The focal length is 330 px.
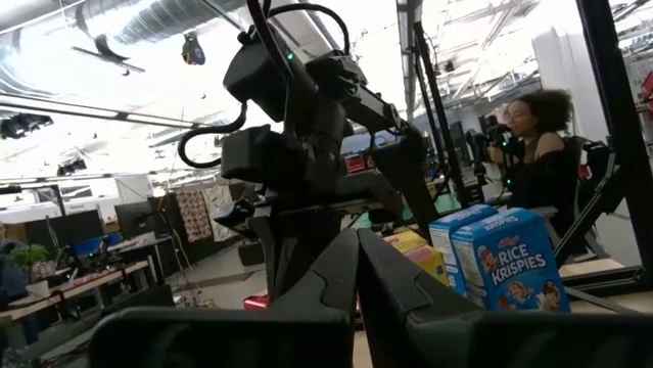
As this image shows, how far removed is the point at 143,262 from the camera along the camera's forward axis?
12.133 feet

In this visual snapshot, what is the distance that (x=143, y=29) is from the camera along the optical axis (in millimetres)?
2590

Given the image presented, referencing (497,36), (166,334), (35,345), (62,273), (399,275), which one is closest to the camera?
(166,334)

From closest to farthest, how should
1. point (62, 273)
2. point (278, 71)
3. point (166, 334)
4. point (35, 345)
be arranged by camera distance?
point (166, 334) < point (278, 71) < point (35, 345) < point (62, 273)

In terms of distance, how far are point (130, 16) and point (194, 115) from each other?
2.967 metres

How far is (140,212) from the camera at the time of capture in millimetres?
4517

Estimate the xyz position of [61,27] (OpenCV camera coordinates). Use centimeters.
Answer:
(-208.3, -123.5, 260.8)

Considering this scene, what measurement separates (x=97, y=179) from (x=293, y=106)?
18.754 ft

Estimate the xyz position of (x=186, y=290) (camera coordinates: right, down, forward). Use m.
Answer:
(-2.131, 1.627, 5.023)

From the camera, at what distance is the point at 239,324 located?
3.5 centimetres

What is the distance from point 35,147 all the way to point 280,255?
18.949ft

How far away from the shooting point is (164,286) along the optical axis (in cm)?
344.7

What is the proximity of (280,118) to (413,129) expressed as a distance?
0.311m

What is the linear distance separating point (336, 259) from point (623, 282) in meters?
0.793

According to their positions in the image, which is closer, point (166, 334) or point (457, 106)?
point (166, 334)

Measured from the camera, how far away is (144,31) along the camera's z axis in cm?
261.6

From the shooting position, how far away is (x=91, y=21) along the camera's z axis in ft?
8.435

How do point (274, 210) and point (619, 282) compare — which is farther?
point (619, 282)

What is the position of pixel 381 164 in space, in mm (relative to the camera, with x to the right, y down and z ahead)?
(99, -36, 594)

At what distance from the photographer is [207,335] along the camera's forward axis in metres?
0.036

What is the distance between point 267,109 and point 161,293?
3.718 m

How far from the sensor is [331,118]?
1.076 ft

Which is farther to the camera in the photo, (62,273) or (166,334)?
(62,273)
